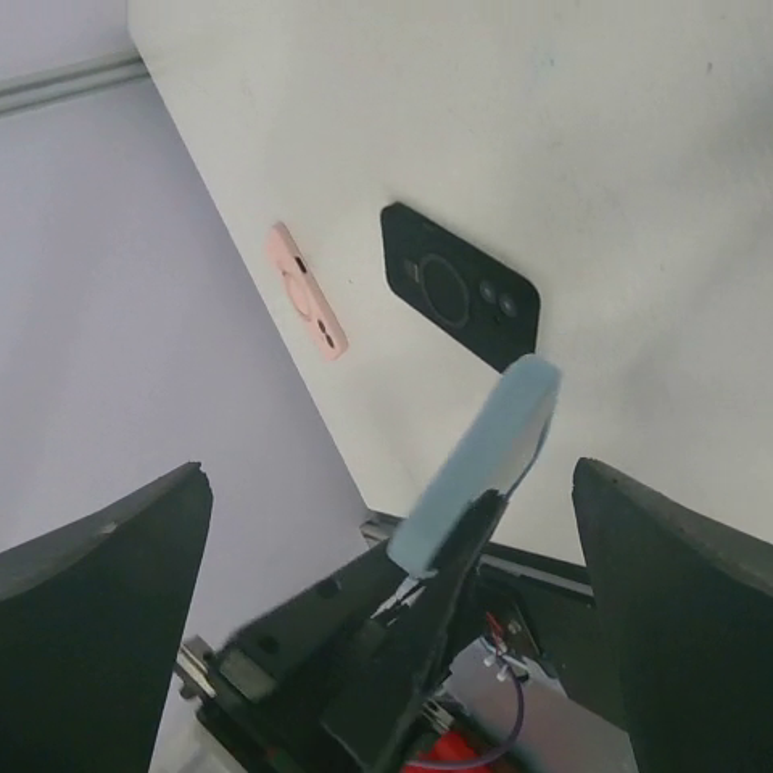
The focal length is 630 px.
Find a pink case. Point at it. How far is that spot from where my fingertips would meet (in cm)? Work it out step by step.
Where the fingertips would meet: at (392, 469), depth ≈ 14.9 cm
Pink case: at (311, 306), depth ≈ 65.8 cm
Forward = object depth - fingertip depth = 65.8 - 14.9 = 50.9 cm
Right of the fingertips ≈ -8.9 cm
Down from the fingertips ≈ -11.0 cm
Straight-line distance = √(forward² + right² + down²) = √(50.9² + (-8.9)² + (-11.0)²) = 52.8 cm
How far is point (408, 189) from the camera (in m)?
0.425
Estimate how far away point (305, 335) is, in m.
0.756
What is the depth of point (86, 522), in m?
0.103
